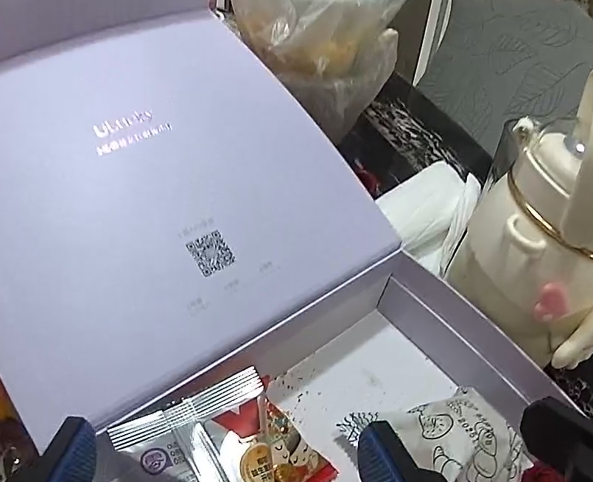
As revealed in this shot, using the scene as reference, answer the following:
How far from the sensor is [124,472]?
192 mm

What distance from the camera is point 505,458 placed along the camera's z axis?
0.18 meters

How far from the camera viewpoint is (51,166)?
0.657 feet

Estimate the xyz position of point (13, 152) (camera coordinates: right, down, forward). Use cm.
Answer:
(-14.1, -5.0, 19.6)

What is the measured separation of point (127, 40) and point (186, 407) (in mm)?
229

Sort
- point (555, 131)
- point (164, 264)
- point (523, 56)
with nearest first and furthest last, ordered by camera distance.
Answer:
point (164, 264)
point (555, 131)
point (523, 56)

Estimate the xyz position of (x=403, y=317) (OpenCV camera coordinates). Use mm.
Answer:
(70, 47, 284)

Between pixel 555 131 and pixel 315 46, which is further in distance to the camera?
pixel 315 46

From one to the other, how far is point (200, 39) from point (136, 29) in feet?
0.14

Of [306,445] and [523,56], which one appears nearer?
[306,445]

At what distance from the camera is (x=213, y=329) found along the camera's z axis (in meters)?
0.20

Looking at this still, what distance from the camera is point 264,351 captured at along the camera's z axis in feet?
0.72

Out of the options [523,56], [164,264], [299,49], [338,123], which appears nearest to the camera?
[164,264]

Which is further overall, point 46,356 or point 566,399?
point 566,399

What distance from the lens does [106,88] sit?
0.771 ft

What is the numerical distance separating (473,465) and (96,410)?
0.17 metres

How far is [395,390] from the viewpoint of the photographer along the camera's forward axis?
25.7 cm

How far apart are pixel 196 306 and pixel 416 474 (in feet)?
0.44

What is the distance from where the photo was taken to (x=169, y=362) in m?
0.18

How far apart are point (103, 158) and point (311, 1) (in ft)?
0.65

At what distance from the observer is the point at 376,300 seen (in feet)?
0.95

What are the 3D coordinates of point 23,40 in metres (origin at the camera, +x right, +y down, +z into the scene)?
(-0.158, -0.130, 0.221)

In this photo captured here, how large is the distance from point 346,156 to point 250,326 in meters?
0.28
